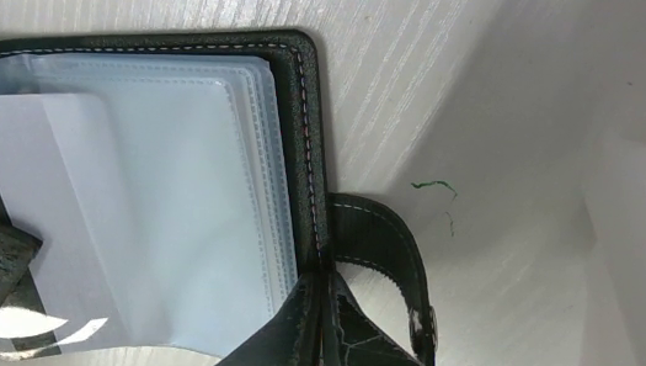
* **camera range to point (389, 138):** 126 mm
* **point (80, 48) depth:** 131 mm
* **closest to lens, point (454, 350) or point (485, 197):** Point (485, 197)
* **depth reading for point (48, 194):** 143 mm
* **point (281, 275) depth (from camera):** 145 mm
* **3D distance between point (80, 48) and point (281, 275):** 76 mm
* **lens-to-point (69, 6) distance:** 128 mm
